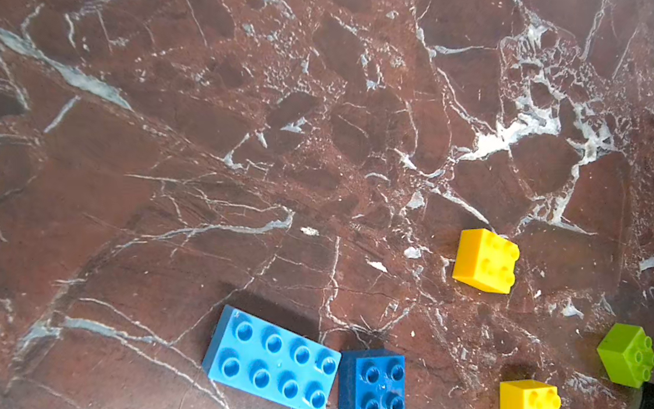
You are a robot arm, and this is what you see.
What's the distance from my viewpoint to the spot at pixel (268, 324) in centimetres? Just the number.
18.6
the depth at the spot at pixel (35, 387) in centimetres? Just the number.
15.4
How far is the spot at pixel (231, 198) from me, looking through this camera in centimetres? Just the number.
20.5
